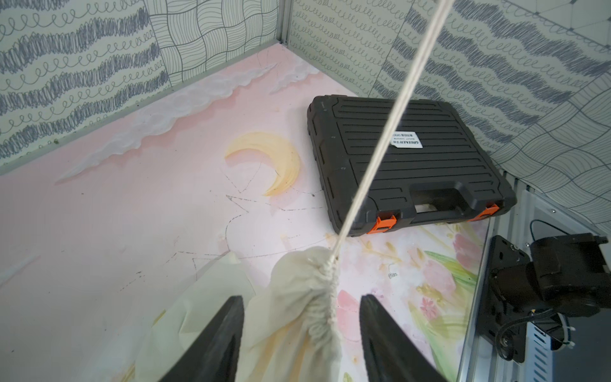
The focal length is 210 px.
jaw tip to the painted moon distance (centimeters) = 39.8
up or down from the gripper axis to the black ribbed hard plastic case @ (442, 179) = down
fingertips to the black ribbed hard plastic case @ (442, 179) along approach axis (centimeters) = 29.4
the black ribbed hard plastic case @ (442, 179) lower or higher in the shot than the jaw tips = higher
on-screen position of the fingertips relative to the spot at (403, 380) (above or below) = above
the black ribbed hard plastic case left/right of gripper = right
